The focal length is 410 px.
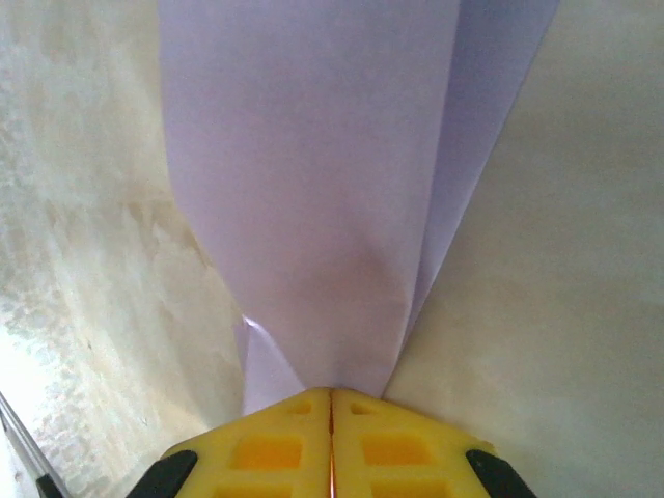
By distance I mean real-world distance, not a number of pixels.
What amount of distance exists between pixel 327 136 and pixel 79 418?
11.16 inches

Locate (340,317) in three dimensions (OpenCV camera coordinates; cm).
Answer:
(0.2, 1.4, 8.6)

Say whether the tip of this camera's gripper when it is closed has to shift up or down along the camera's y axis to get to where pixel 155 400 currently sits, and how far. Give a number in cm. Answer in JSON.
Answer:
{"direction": "down", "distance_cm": 2.6}

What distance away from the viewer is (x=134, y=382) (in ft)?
0.591

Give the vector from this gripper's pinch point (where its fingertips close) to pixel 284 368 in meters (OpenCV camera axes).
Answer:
(-0.013, -0.006, 0.010)

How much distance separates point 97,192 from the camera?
156mm

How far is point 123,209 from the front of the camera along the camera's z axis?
0.471 ft

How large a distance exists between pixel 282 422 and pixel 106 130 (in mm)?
119

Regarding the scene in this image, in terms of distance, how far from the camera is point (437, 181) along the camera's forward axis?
0.214ft

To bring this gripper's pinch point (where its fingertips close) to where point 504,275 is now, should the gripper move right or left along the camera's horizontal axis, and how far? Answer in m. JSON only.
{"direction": "right", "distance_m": 0.026}

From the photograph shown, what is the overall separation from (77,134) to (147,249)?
0.059 metres

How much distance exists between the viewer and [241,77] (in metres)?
0.087

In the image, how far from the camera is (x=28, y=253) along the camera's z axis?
0.250 m

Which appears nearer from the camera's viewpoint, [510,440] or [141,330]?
[510,440]

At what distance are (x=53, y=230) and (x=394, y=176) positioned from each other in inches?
8.02

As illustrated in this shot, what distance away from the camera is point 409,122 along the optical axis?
0.215 feet

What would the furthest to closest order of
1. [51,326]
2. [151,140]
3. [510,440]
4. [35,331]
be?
1. [35,331]
2. [51,326]
3. [151,140]
4. [510,440]

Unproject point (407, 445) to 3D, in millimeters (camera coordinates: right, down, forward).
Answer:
(13, 34, 71)

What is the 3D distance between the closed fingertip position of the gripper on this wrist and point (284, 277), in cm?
3.2

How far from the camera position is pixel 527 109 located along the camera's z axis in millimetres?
54

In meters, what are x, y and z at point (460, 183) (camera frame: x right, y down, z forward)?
(0.020, -0.011, 0.063)

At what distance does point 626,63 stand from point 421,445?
2.43 inches

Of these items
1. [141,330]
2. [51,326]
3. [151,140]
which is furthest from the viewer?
[51,326]

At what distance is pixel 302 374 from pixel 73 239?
0.149m

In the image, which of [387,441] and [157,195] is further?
[157,195]

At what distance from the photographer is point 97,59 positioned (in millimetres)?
131

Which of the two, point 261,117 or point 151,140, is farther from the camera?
point 151,140
